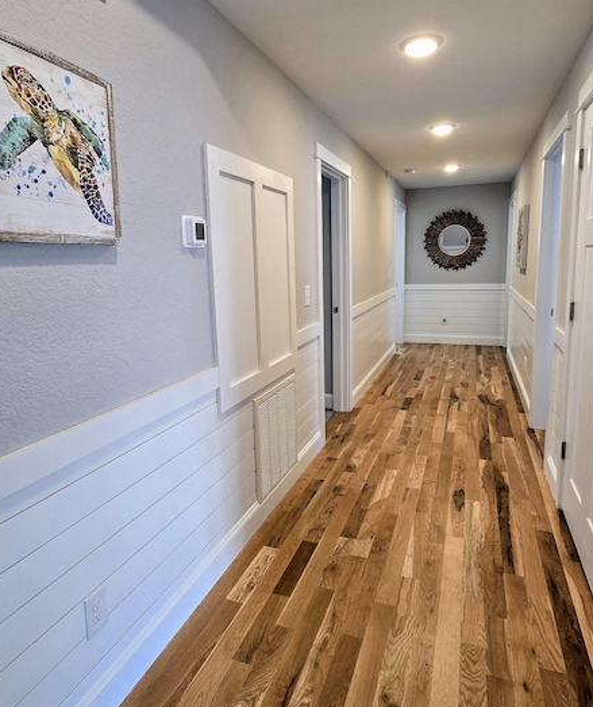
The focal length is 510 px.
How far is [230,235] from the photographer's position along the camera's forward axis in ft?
7.37

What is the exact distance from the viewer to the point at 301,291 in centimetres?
323

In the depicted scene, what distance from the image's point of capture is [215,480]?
2.16 metres

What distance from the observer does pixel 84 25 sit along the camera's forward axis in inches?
57.1

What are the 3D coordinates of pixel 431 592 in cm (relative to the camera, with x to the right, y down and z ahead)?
(55, 97, 200)

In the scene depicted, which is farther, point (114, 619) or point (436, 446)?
point (436, 446)

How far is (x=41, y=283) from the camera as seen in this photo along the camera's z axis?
4.20 ft

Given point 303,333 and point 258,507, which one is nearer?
point 258,507

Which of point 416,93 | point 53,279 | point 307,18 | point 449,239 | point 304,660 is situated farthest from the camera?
point 449,239

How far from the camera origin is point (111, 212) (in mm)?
1498

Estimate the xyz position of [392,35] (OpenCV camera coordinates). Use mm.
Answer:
(438, -1430, 2420)

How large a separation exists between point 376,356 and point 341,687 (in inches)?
182

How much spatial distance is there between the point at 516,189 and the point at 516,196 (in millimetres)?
108

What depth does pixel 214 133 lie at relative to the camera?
6.97 feet

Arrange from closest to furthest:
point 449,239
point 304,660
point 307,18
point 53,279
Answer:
point 53,279
point 304,660
point 307,18
point 449,239

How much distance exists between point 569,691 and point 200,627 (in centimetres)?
126

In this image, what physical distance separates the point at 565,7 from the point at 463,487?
2331mm

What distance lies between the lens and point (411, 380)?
5689 mm

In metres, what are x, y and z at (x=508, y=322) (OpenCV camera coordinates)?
(2.79, -0.39, 6.71)

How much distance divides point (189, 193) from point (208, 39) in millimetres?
657

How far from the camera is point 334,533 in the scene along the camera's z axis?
2503 mm

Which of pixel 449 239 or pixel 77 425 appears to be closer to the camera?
pixel 77 425

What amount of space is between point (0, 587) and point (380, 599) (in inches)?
54.3
